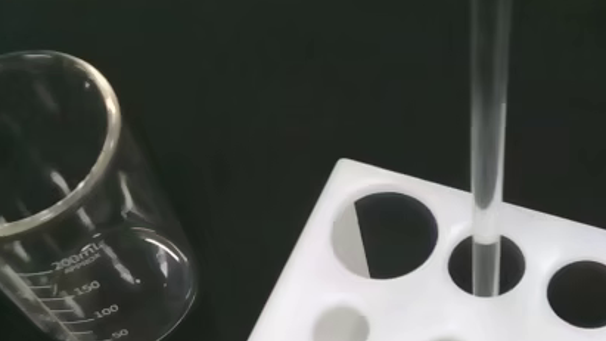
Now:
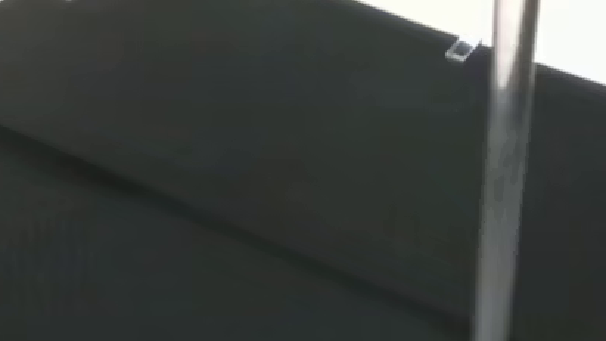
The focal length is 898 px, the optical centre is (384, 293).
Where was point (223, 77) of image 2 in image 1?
out of view
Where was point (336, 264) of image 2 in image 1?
out of view
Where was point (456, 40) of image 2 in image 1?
out of view
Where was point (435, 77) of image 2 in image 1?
out of view
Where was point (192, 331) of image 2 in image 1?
[206, 5]
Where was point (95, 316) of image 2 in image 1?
[92, 11]
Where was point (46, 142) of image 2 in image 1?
out of view
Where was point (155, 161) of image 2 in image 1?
out of view
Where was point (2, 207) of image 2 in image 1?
out of view
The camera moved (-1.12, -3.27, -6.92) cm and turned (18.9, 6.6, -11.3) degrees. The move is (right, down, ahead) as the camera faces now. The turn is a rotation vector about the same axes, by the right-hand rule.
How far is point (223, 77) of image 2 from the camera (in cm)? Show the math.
Match in image 1: out of view, so can't triangulate
Depth by eye ≈ 71.2 cm
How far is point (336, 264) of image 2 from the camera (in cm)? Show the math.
Match in image 1: out of view, so can't triangulate
Depth by eye ≈ 56.7 cm
